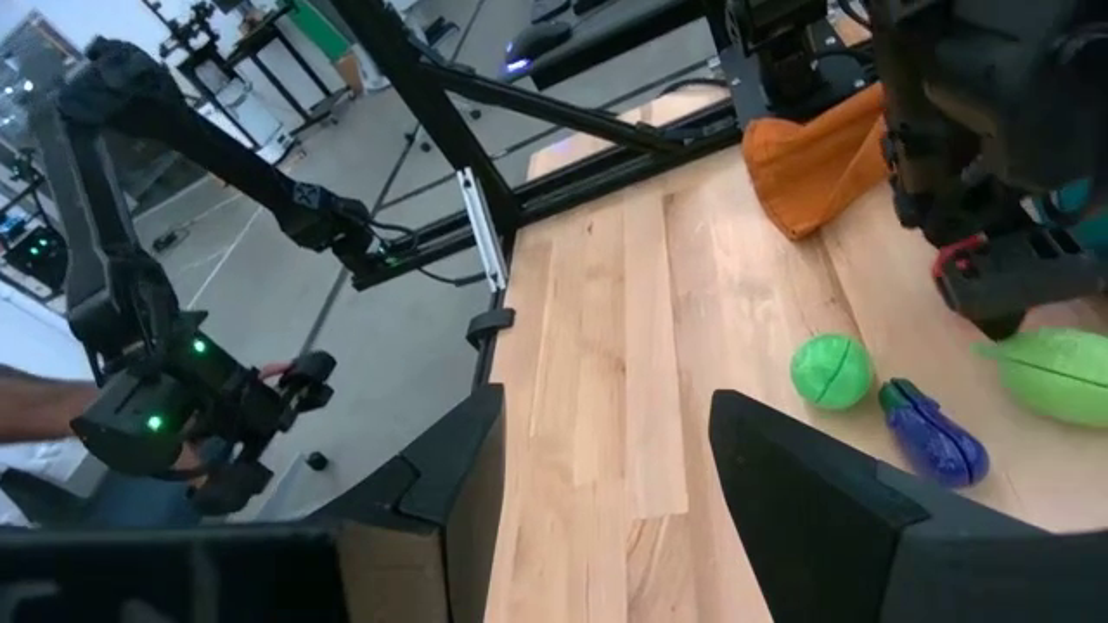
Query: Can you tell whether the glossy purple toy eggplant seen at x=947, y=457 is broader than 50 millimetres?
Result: no
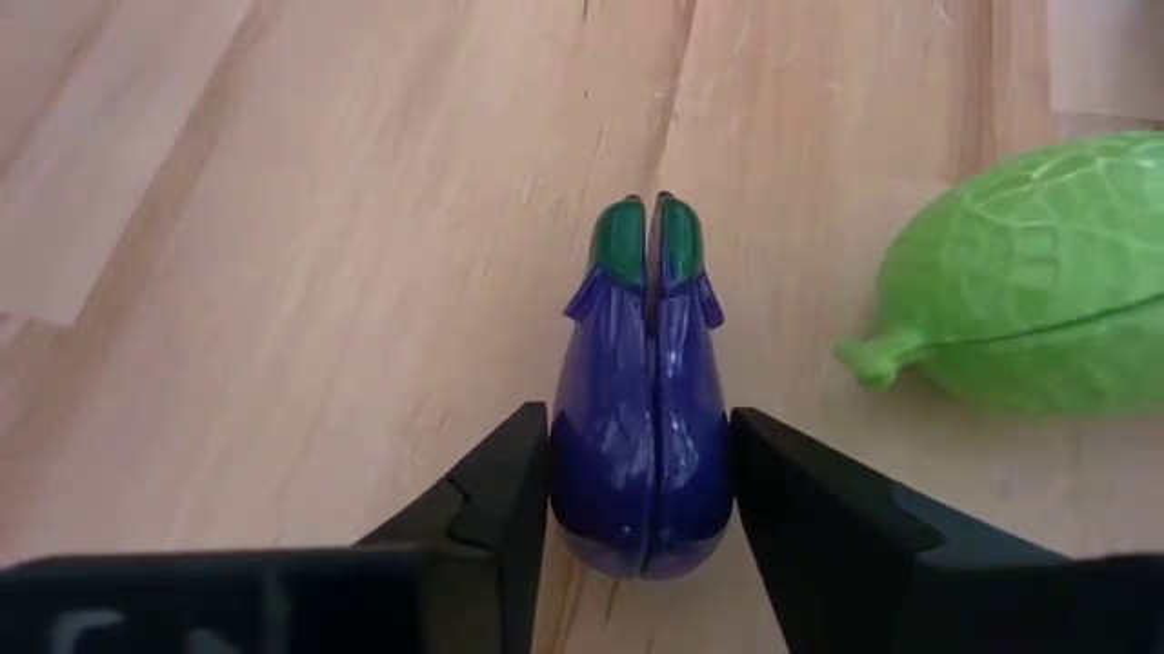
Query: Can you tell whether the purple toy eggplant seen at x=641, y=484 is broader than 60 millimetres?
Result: no
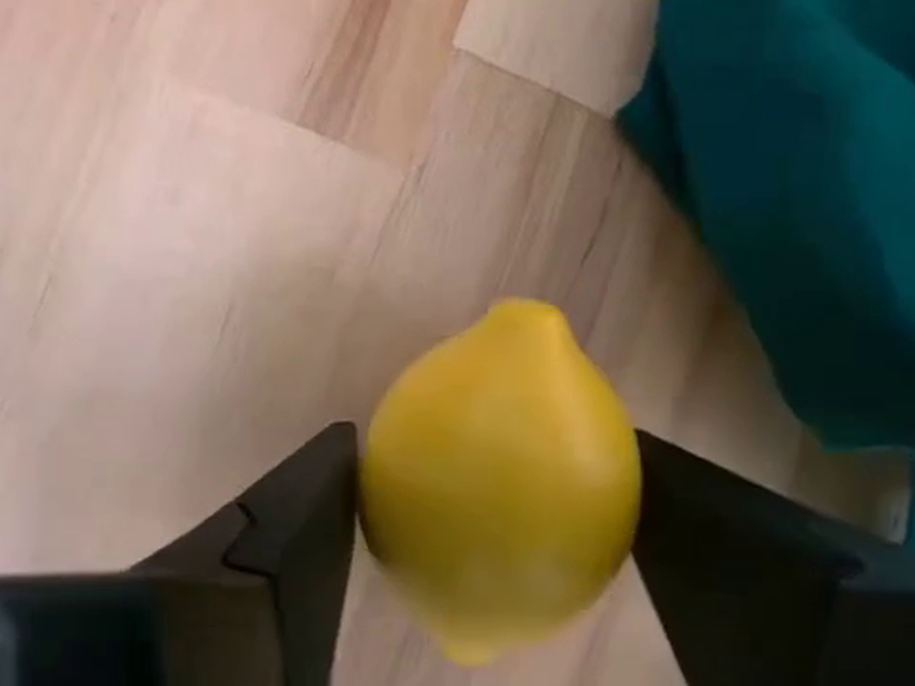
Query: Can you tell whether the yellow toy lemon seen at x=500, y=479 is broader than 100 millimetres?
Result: no
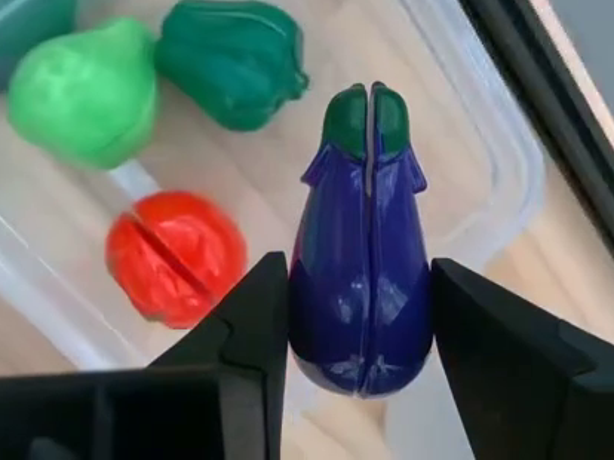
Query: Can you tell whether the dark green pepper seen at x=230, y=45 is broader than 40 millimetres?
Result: yes
